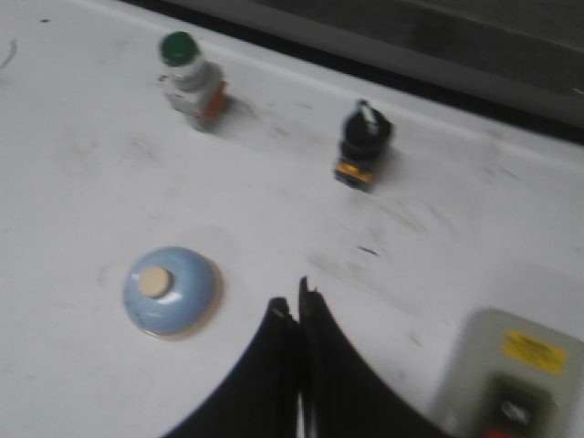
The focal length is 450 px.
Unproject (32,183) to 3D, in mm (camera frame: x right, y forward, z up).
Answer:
(-203, 358, 19)

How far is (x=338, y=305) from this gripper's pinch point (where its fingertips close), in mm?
191

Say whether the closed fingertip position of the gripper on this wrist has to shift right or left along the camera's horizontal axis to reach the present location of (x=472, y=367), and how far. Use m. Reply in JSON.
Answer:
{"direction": "right", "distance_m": 0.092}

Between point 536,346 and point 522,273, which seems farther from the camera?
point 522,273

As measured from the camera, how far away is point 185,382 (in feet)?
0.961

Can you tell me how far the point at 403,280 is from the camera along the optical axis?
0.303m

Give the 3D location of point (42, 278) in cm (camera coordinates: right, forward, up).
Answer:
(-17.9, 32.9, -5.1)

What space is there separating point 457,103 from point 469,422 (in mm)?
227

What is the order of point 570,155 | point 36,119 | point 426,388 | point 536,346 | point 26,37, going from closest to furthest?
point 536,346 → point 426,388 → point 570,155 → point 36,119 → point 26,37

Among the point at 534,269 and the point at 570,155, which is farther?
the point at 570,155

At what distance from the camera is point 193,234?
33.0 cm

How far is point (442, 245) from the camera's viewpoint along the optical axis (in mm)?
309

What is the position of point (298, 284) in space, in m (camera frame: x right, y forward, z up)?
(0.007, 0.309, -0.052)

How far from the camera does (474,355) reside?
236mm

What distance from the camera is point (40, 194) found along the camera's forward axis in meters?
0.354

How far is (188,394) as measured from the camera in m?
0.290

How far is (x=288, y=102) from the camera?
1.190 feet

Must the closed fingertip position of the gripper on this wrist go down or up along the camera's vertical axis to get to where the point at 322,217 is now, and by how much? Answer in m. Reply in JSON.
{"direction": "up", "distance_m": 0.025}

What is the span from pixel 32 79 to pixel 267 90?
0.210m

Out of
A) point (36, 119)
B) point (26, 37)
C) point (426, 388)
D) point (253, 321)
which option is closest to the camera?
point (426, 388)

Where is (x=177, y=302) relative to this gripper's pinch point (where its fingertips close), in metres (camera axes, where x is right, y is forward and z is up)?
(-0.072, 0.160, -0.026)

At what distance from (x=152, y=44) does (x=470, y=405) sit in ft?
1.197

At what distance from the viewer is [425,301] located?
29.7 cm

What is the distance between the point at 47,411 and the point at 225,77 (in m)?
0.276

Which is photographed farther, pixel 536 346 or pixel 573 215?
pixel 573 215

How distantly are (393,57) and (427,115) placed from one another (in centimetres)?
5.1

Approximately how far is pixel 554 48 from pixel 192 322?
0.267 m
